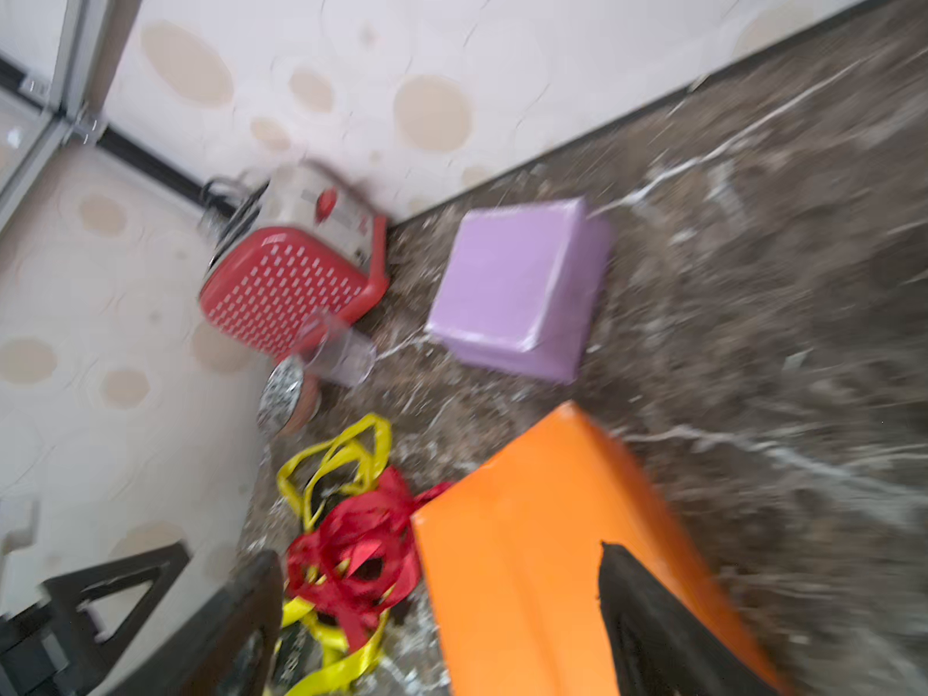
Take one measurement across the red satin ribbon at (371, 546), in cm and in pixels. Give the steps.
True size ≈ 15.8 cm
Edges: (315, 607), (420, 494)
Size in the image = sqrt((420 - 315)^2 + (607 - 494)^2) = 154 px
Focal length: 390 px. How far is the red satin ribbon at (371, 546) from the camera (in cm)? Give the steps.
Distance from the camera = focal length * true size / size in the image = 390 * 15.8 / 154 = 40.0 cm
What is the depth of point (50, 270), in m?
0.55
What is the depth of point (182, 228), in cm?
68.7
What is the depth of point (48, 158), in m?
0.54
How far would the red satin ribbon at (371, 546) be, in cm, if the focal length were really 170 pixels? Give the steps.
Distance from the camera = focal length * true size / size in the image = 170 * 15.8 / 154 = 17.4 cm
